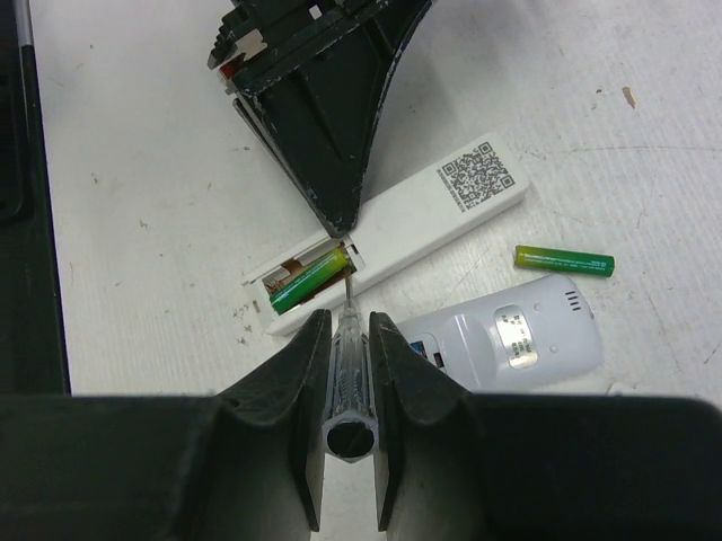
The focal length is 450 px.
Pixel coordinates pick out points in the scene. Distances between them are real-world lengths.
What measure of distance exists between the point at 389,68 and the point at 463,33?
95 millimetres

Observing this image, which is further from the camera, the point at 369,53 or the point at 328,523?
the point at 328,523

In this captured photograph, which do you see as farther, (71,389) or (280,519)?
(71,389)

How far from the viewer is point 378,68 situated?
19.0 centimetres

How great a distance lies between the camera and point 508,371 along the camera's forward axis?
0.191 m

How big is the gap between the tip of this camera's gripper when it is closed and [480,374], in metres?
0.076

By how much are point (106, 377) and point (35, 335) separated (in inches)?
2.39

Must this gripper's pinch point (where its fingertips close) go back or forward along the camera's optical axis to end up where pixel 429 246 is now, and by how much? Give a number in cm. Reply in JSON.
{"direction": "forward", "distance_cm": 6.2}

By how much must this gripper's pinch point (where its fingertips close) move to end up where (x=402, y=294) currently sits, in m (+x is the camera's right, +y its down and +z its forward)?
(0.025, -0.006, 0.079)

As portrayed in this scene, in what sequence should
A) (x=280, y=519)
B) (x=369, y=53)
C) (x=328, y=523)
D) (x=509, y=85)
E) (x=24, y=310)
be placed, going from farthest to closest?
(x=24, y=310) > (x=509, y=85) > (x=328, y=523) > (x=369, y=53) > (x=280, y=519)

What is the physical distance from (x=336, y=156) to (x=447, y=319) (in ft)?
0.293

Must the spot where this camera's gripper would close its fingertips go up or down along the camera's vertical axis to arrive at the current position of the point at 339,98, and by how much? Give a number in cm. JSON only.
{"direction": "up", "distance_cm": 9.1}

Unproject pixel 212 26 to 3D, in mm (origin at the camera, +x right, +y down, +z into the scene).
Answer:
(-97, -161, 291)

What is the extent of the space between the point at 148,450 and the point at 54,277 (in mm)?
307

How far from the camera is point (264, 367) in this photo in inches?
3.81

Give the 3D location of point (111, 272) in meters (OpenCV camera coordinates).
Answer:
(-0.152, 0.002, 0.272)

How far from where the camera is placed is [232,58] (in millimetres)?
169

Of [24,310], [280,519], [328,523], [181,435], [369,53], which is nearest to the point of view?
[181,435]

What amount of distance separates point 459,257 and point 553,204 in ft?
0.174

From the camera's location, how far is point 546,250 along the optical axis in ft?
0.684

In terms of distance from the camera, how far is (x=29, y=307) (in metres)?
0.279

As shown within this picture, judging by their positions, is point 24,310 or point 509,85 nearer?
point 509,85

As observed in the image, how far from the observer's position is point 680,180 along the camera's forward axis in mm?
209

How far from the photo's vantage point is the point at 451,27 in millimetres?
252

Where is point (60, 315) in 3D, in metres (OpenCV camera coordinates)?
(-0.187, 0.029, 0.275)

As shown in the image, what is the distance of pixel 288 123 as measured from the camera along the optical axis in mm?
184
